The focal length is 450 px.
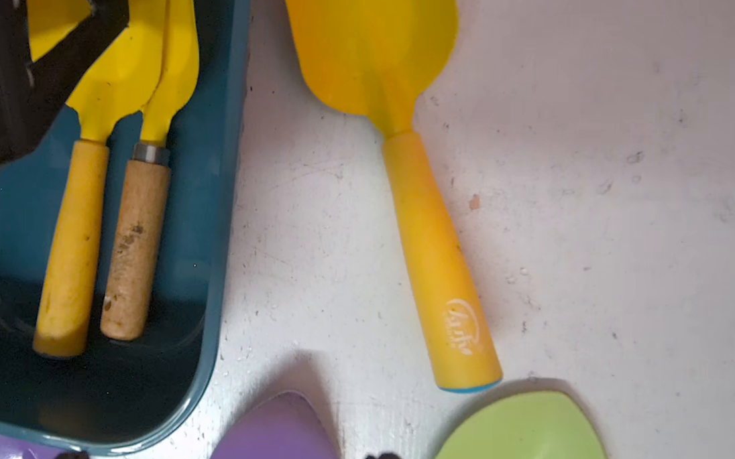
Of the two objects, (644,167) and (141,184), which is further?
(644,167)

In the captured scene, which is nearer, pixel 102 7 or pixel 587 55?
pixel 102 7

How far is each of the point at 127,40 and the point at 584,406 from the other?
261 millimetres

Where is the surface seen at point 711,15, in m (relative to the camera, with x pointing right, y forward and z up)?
(0.133, 0.230, 0.081)

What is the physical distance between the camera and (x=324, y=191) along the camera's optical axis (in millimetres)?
221

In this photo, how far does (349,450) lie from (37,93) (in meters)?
0.204

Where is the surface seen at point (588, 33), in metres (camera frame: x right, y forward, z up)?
(0.089, 0.227, 0.078)

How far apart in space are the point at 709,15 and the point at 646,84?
33mm

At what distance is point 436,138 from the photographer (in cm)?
22.5

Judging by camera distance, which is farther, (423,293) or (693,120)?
(693,120)

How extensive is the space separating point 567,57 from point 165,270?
0.204 m

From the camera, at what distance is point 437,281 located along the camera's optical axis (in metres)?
0.202

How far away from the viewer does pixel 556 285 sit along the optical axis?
23.3 centimetres

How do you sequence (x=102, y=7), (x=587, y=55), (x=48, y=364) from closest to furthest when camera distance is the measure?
(x=102, y=7)
(x=48, y=364)
(x=587, y=55)

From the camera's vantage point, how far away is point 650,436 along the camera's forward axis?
240mm

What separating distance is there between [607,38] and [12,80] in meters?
0.236

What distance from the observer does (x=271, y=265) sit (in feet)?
0.724

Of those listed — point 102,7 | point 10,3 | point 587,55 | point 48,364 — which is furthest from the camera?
point 587,55

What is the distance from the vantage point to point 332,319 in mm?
225

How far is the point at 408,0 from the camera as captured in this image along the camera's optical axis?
21.3 centimetres

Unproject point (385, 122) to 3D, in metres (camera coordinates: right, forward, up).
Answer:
(0.005, 0.213, 0.045)

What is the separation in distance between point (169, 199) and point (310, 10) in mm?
108

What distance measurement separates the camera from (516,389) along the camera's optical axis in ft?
0.771
